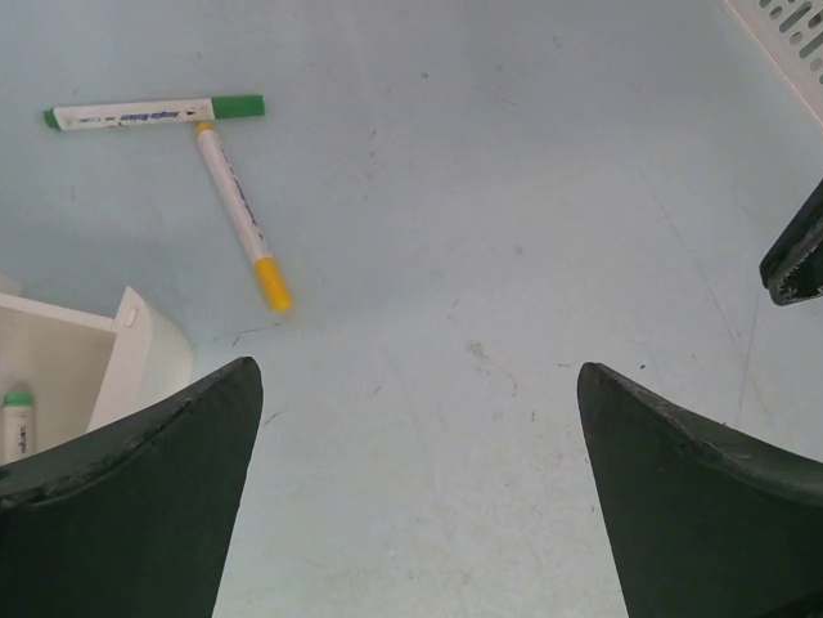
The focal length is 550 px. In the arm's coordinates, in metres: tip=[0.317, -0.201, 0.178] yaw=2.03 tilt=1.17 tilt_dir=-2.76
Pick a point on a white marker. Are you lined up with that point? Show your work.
White marker: pixel (269, 276)
Going straight down, the gripper lands at: (367, 426)
Offset right in the image ≈ -0.058 m
Offset up in the image ≈ 0.082 m
Image right, in the arm's axes = (cos(yaw), sin(yaw)) = (cos(2.03), sin(2.03)) = (-0.443, 0.896)
Image up, in the arm's axes = (-sin(yaw), cos(yaw)) = (-0.896, -0.443)
Move = offset right × image right + offset up × image up = -0.058 × (-0.443, 0.896) + 0.082 × (-0.896, -0.443) = (-0.048, -0.088) m
New position = tip + move = (0.317, -0.201) + (-0.048, -0.088) = (0.269, -0.289) m
Distance to move = √((-0.048)² + (-0.088)²) = 0.100 m
Lined up (within 0.02 m)? 0.100 ≥ 0.02, so no
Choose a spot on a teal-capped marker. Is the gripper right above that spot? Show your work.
Teal-capped marker: pixel (189, 110)
Going straight down, the gripper lands at: (367, 426)
Offset right in the image ≈ -0.111 m
Offset up in the image ≈ 0.183 m
Image right, in the arm's axes = (cos(yaw), sin(yaw)) = (cos(2.03), sin(2.03)) = (-0.443, 0.896)
Image up, in the arm's axes = (-sin(yaw), cos(yaw)) = (-0.896, -0.443)
Move = offset right × image right + offset up × image up = -0.111 × (-0.443, 0.896) + 0.183 × (-0.896, -0.443) = (-0.115, -0.181) m
New position = tip + move = (0.317, -0.201) + (-0.115, -0.181) = (0.202, -0.382) m
Distance to move = √((-0.115)² + (-0.181)²) = 0.214 m
Lined up (within 0.02 m)? 0.214 ≥ 0.02, so no
